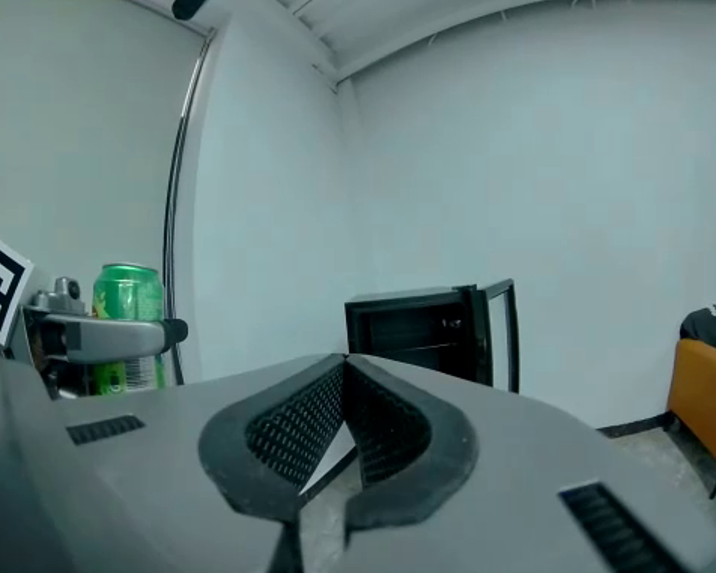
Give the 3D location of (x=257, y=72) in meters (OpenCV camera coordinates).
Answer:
(-0.515, -1.090, 0.793)

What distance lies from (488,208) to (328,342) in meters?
1.123

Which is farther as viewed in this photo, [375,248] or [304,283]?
[375,248]

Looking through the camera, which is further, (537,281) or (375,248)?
(375,248)

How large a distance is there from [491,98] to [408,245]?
1059mm

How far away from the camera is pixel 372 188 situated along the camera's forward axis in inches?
56.96

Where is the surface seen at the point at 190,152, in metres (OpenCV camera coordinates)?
(-0.667, -0.509, 0.662)

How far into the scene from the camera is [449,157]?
46.14 inches

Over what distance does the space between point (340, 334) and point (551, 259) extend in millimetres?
1191

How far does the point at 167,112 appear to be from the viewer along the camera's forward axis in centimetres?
63.8

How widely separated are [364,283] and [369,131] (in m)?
1.096

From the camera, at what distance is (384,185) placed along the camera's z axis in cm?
140.2

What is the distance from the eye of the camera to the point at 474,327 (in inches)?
24.63

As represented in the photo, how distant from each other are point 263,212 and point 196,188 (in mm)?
296

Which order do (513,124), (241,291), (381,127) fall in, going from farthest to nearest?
1. (381,127)
2. (513,124)
3. (241,291)

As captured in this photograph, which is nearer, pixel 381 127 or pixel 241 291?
pixel 241 291

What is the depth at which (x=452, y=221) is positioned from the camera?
122.8cm

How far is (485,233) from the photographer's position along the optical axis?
45.11 inches

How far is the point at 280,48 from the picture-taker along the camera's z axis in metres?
0.913

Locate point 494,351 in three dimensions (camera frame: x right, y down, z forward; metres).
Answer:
(0.427, 0.214, 0.667)

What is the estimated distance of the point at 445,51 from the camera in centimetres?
101.2

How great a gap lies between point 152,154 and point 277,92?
0.738 meters

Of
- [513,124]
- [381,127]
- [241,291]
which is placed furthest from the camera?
[381,127]
